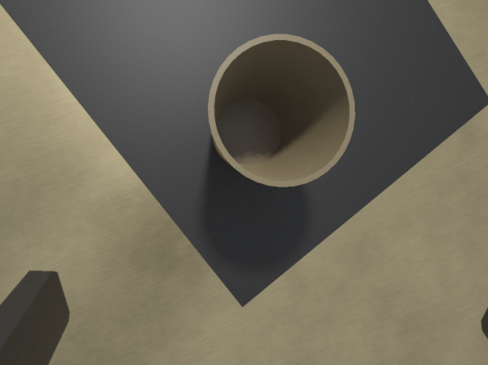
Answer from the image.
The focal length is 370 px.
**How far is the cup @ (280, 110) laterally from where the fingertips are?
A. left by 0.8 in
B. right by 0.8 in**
B.

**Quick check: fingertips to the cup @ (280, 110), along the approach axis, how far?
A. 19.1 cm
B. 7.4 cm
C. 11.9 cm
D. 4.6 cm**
A.

